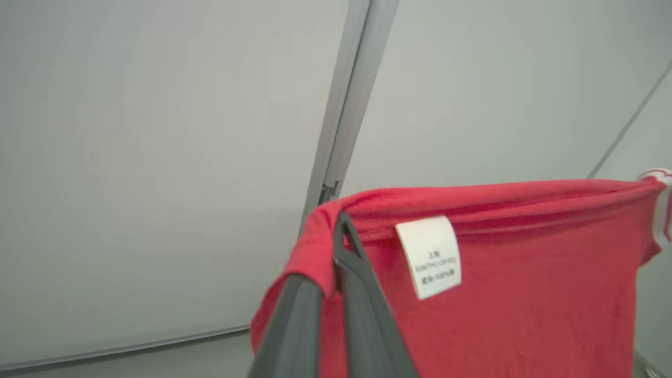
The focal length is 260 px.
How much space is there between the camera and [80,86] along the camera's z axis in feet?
0.916

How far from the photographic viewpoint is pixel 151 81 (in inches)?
11.88

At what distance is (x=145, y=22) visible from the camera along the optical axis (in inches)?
10.54

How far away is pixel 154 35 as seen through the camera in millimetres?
279

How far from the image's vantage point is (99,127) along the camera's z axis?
30.6 cm

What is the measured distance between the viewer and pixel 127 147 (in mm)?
327

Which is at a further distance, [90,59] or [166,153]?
[166,153]

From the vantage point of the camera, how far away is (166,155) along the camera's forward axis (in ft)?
1.149

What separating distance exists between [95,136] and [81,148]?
0.028 meters

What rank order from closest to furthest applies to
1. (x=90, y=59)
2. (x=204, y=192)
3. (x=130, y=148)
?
(x=90, y=59) < (x=130, y=148) < (x=204, y=192)

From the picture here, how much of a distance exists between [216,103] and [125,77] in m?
0.101

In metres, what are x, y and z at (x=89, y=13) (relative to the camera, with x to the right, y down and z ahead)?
(-0.255, -0.193, 0.243)

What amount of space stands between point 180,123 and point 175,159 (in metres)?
0.055

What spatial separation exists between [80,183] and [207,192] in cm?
16.2

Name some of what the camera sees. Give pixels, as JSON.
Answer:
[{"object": "white care label", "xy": [430, 257]}, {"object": "grey upright strip", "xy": [350, 100]}]

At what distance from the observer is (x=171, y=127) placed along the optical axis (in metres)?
0.334

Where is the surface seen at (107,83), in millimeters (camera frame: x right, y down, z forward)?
(-269, -136, 286)

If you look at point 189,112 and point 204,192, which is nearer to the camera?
point 189,112
